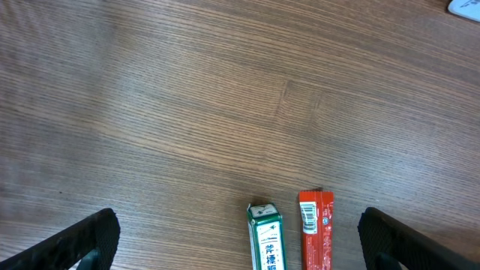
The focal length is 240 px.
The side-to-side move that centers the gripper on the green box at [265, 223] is 0.9 inches right.
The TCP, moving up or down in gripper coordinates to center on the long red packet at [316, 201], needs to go 3.8 inches down.
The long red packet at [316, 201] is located 6.8 inches from the end effector's fingertips.
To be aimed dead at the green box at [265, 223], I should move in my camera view down.
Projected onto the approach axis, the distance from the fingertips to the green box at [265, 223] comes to 3.7 inches.
